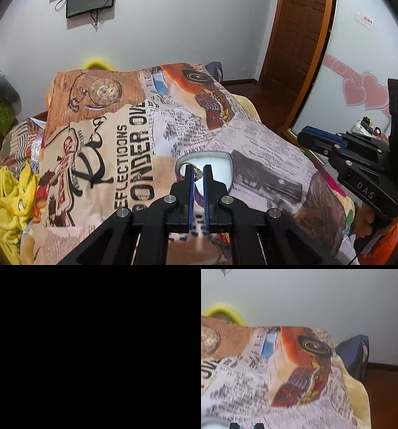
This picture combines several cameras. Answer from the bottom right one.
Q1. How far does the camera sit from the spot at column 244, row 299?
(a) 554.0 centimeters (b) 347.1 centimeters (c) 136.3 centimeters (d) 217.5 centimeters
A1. (c) 136.3 centimeters

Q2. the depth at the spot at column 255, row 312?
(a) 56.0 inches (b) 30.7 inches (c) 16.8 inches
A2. (a) 56.0 inches

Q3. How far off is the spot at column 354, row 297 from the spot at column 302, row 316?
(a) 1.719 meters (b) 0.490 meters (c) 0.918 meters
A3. (b) 0.490 meters

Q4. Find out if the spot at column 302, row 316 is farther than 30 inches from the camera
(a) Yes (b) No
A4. (a) Yes

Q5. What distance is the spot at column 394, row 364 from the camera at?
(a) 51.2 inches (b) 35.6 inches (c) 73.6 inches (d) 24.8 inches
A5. (c) 73.6 inches

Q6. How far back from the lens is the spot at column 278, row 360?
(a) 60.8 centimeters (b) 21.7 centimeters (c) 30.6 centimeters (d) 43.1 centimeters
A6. (a) 60.8 centimeters

